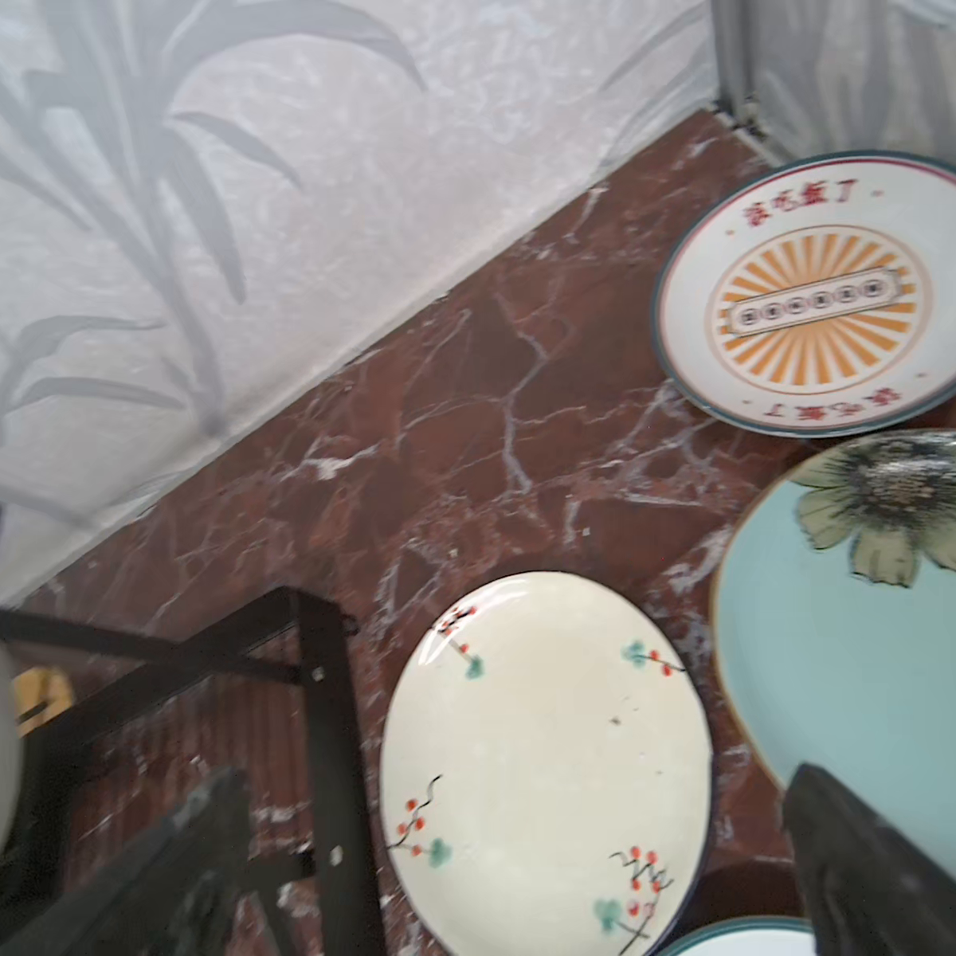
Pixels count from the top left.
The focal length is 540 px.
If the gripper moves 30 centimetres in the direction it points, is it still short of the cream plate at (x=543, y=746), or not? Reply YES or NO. NO
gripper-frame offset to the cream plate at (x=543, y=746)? right: 1.6 centimetres; down: 18.4 centimetres; forward: 15.6 centimetres
